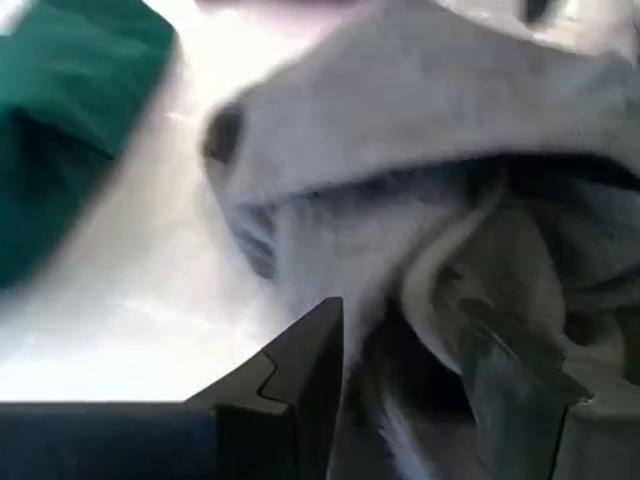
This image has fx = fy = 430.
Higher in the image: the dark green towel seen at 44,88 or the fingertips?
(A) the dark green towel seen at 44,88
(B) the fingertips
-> A
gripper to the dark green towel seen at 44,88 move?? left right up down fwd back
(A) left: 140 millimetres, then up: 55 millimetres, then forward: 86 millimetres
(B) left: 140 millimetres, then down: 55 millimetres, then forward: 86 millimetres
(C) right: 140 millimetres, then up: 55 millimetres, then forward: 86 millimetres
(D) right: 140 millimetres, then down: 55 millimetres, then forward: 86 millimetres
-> A
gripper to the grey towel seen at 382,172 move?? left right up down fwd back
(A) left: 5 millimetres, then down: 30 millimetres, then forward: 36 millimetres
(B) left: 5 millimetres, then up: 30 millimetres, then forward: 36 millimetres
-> B
